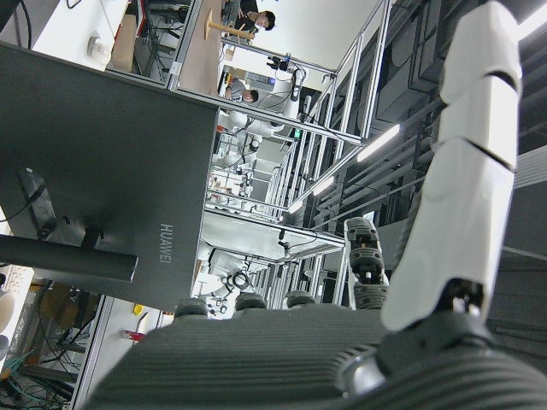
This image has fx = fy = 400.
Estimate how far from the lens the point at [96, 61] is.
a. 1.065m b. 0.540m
a
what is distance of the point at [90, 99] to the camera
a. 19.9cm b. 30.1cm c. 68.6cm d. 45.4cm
d
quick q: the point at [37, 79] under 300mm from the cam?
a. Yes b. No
b
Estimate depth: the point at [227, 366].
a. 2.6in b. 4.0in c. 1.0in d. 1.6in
b
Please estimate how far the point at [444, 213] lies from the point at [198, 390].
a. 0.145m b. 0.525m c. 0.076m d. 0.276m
c
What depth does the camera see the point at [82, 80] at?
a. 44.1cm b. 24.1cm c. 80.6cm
a
